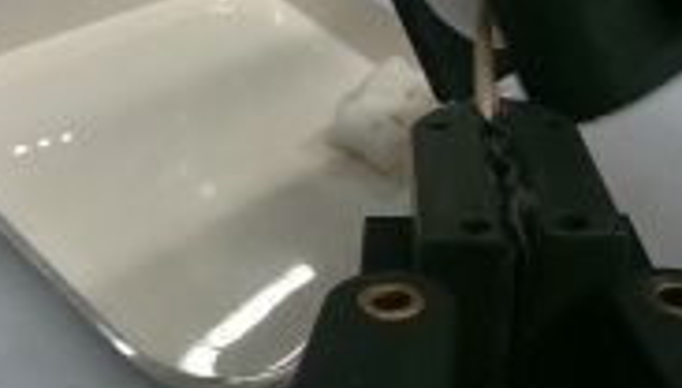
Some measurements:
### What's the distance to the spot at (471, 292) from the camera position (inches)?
3.1 inches

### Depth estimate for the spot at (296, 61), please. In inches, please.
11.0 inches

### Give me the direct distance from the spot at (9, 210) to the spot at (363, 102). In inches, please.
4.1 inches

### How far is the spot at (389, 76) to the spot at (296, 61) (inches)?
1.6 inches

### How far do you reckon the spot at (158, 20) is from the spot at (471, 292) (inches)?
8.8 inches

